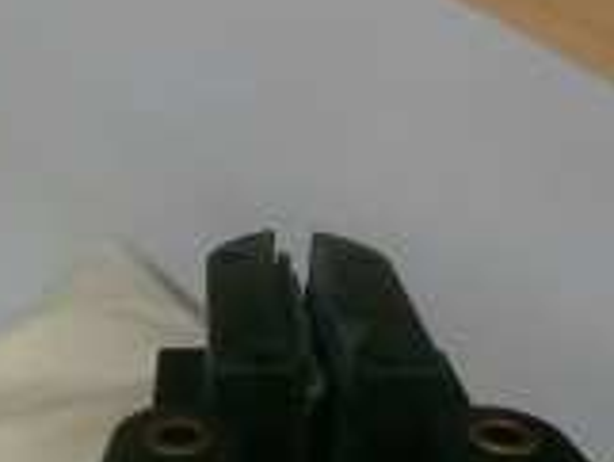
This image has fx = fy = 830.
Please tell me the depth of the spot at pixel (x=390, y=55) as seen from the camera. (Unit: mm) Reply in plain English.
From where the picture was taken, the spot at pixel (x=390, y=55) is about 257 millimetres away.
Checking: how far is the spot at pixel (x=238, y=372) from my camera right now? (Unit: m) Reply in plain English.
In this image, the depth of the spot at pixel (x=238, y=372) is roughly 0.079 metres.
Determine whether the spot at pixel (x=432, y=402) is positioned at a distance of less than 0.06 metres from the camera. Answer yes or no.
no
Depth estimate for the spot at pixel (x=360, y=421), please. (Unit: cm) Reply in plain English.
The range from the camera to the spot at pixel (x=360, y=421) is 7.9 centimetres.
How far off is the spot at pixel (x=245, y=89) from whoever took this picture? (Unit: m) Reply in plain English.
The spot at pixel (x=245, y=89) sits 0.245 metres from the camera.
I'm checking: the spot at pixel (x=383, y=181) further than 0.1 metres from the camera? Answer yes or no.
yes
